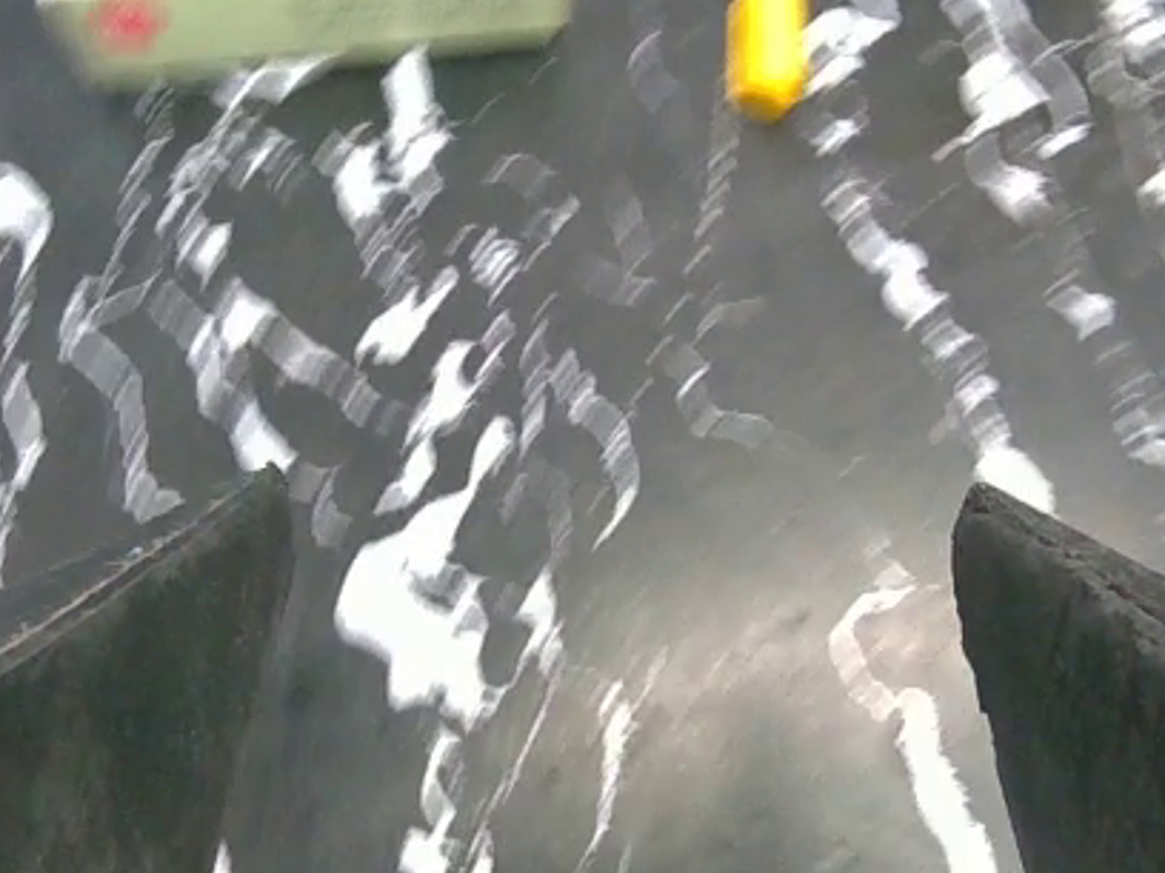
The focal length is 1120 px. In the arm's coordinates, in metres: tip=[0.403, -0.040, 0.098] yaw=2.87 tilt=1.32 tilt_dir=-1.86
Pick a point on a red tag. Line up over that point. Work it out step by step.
Red tag: pixel (124, 18)
Spot straight below the gripper: (584, 629)
Gap right in the image ~ -0.105 m
Gap up in the image ~ 0.127 m
Image right, in the arm's axes = (cos(yaw), sin(yaw)) = (cos(2.87), sin(2.87)) = (-0.963, 0.268)
Image up, in the arm's axes = (-sin(yaw), cos(yaw)) = (-0.268, -0.963)
Move = gap right * image right + gap up * image up = -0.105 * (-0.963, 0.268) + 0.127 * (-0.268, -0.963) = (0.067, -0.150) m
Goal = tip + move = (0.403, -0.040) + (0.067, -0.150) = (0.470, -0.190) m
Length of the move = sqrt(0.067**2 + (-0.150)**2) = 0.164 m
Lined up before moving (within 0.02 m)? 0.164 >= 0.02, so no
